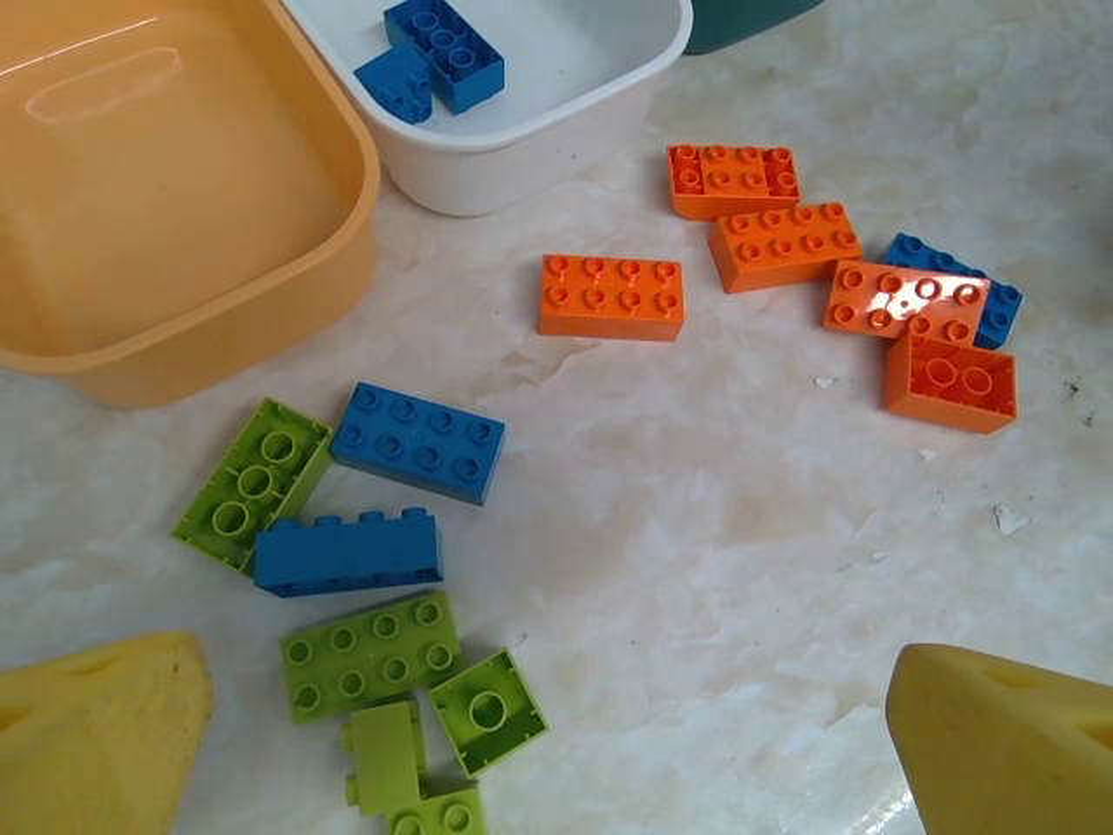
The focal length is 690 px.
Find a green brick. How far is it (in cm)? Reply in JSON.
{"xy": [275, 461], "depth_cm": 26.4}
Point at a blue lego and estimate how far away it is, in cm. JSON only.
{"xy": [395, 435], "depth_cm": 26.9}
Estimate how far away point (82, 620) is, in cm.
25.8
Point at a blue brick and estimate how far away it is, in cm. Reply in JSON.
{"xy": [376, 552], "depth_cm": 24.3}
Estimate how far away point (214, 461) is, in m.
0.28
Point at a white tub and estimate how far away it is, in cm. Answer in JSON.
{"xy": [585, 60], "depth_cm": 37.6}
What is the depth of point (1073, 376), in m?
0.32
